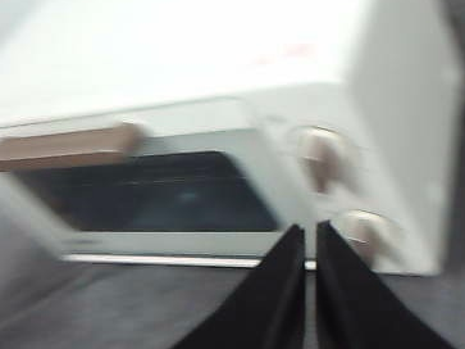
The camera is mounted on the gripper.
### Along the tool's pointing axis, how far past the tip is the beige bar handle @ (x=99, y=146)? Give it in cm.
The beige bar handle @ (x=99, y=146) is 21.3 centimeters ahead.

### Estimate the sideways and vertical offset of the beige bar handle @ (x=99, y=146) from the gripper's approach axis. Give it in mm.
To center the beige bar handle @ (x=99, y=146) on the tool axis, the gripper moves 126 millimeters left and 79 millimeters down.

